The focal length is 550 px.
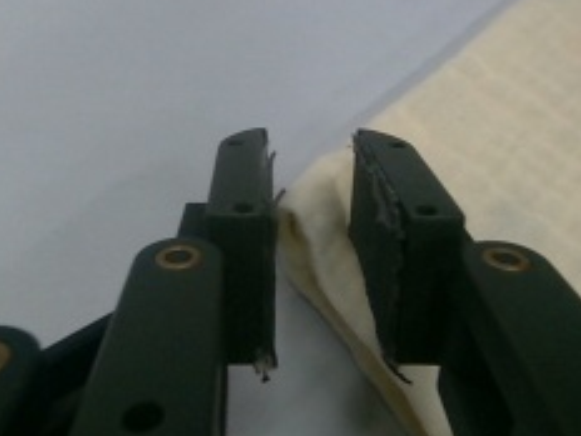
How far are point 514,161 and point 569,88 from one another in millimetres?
30

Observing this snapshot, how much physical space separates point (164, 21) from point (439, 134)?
0.08 meters

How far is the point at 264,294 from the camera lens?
0.08 meters

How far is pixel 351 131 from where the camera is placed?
0.437 ft

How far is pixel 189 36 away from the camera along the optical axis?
0.14 meters

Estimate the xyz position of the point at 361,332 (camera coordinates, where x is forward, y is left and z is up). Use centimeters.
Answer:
(11.4, -1.5, -2.3)

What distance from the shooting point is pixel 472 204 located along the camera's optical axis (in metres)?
0.13

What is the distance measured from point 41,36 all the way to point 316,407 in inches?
4.30

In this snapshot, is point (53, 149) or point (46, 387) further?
point (53, 149)

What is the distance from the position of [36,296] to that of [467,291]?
84 mm

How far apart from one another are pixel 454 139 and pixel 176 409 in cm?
10.4

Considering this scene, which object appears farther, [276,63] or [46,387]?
[276,63]

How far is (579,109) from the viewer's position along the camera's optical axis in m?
0.14

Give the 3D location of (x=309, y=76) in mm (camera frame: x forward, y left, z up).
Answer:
(137, -5, 36)

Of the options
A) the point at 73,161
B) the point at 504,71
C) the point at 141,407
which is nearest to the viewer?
the point at 141,407

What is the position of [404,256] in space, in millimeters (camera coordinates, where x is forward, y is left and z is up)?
(79, -16, -5)

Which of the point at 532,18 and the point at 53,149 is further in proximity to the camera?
the point at 532,18

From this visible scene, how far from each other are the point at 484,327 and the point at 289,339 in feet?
0.18

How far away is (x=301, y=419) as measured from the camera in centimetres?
10.8

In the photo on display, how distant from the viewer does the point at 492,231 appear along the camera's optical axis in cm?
12.7

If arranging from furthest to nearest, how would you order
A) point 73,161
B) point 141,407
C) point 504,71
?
point 504,71 → point 73,161 → point 141,407

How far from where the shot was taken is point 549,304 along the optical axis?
0.07m

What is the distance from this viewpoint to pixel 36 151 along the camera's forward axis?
0.397 feet
